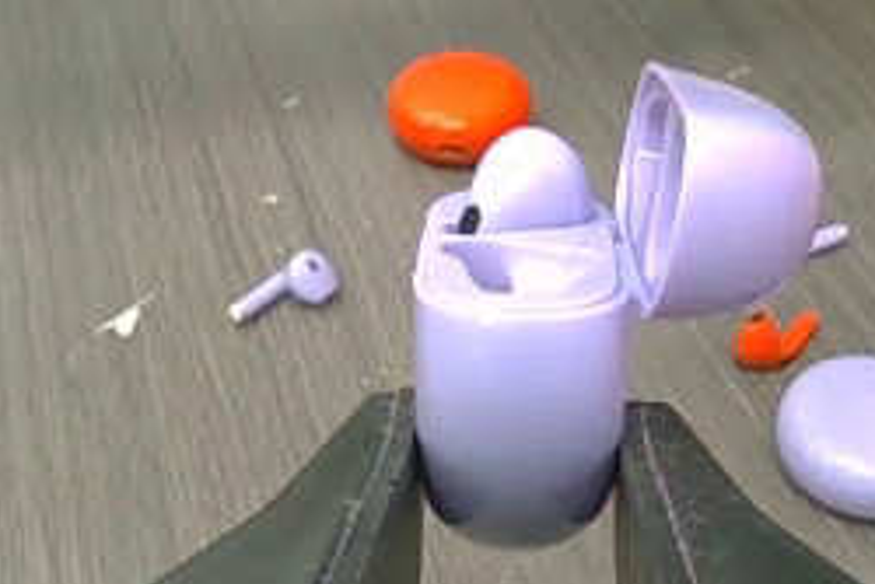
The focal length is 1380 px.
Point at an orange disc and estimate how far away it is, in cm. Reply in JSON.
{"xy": [453, 99], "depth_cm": 45.9}
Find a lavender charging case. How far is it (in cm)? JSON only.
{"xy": [530, 316], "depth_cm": 12.0}
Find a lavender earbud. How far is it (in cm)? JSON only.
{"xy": [530, 187], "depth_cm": 14.1}
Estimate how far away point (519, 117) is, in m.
0.46
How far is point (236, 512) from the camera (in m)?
0.35
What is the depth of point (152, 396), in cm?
37.8
